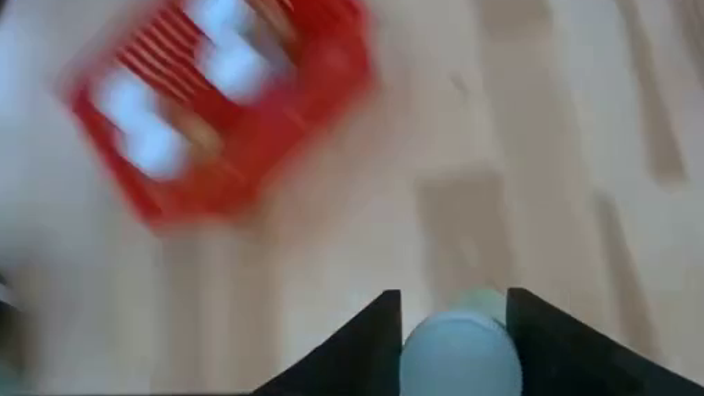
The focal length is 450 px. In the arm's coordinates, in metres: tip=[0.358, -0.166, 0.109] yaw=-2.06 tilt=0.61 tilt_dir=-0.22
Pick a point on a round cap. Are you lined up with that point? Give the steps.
Round cap: at (458, 393)
Where the gripper would land if lowered straight down: (461, 311)
Error right in the image ≈ 0.000 m
Error up in the image ≈ -0.018 m
Image right, in the arm's axes = (cos(yaw), sin(yaw)) = (cos(-2.06), sin(-2.06)) = (-0.470, -0.883)
Image up, in the arm's axes = (-sin(yaw), cos(yaw)) = (0.883, -0.470)
Move = error right · image right + error up · image up = 0.000 · (-0.470, -0.883) + (-0.018) · (0.883, -0.470) = (-0.016, 0.008) m
Target = tip + move = (0.358, -0.166) + (-0.016, 0.008) = (0.342, -0.158) m
Distance to move = √((-0.016)² + 0.008²) = 0.018 m
Lined up (within 0.02 m)? 0.018 < 0.02, so yes
